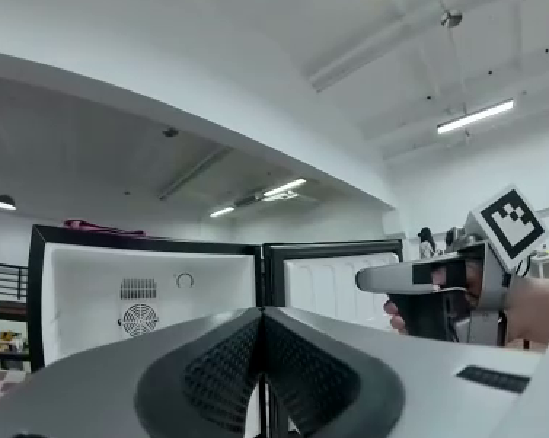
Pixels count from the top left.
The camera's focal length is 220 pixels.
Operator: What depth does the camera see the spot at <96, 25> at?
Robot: 0.851 meters.
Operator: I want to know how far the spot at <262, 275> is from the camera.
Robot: 0.466 meters.
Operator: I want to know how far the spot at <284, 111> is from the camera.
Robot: 2.151 meters.
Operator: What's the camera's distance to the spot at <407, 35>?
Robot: 1.772 meters.
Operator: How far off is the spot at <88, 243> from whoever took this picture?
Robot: 0.251 meters.
